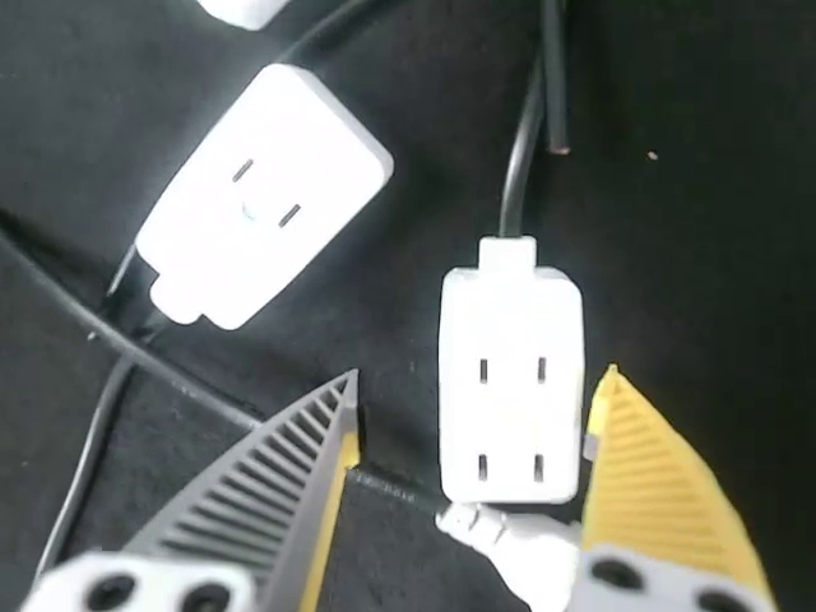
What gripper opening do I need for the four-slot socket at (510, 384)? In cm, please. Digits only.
2.8
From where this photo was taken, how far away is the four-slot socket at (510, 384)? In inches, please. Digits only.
4.5
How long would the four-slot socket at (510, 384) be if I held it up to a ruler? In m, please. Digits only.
0.055
